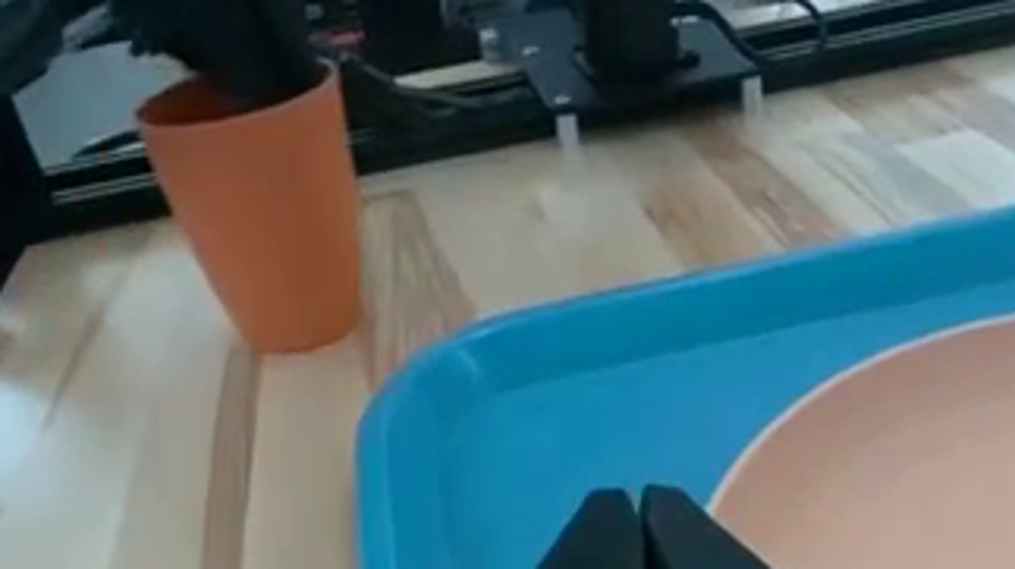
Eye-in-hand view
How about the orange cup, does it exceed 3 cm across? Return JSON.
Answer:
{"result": true}
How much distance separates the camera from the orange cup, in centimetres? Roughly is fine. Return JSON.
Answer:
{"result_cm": 37}
